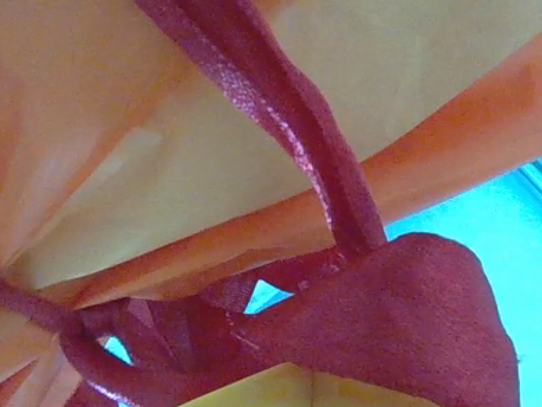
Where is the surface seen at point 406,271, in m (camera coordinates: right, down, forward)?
(0.022, 0.011, 0.086)

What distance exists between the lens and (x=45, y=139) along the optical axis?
0.261ft

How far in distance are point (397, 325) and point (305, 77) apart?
0.040m

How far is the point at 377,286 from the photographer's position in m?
0.086

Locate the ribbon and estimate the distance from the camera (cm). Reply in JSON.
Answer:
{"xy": [413, 309], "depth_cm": 8.2}

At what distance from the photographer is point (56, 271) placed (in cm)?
9.5

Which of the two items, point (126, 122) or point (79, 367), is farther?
point (79, 367)

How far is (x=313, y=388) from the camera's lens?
0.259 ft

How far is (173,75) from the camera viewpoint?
0.080m

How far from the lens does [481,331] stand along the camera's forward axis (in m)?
0.083

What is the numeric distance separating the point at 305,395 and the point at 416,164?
61mm

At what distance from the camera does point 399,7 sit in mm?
79

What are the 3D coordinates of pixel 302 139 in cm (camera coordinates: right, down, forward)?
(0.5, -1.0, 8.3)

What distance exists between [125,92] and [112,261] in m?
0.032

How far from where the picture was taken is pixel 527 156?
4.93 inches

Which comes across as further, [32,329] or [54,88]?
[32,329]

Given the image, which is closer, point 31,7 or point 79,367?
point 31,7
